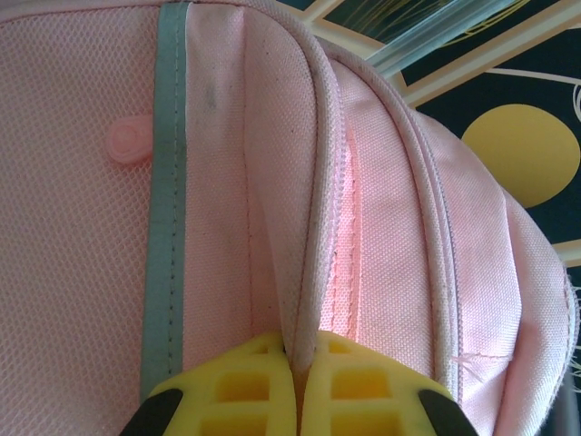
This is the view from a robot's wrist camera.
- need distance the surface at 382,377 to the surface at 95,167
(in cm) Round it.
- 10 cm
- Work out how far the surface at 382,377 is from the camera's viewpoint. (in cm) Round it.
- 7 cm
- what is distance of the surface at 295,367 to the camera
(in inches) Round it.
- 3 in
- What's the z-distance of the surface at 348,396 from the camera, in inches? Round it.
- 3 in
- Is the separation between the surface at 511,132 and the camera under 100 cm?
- Yes
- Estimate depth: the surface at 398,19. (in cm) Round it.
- 57 cm
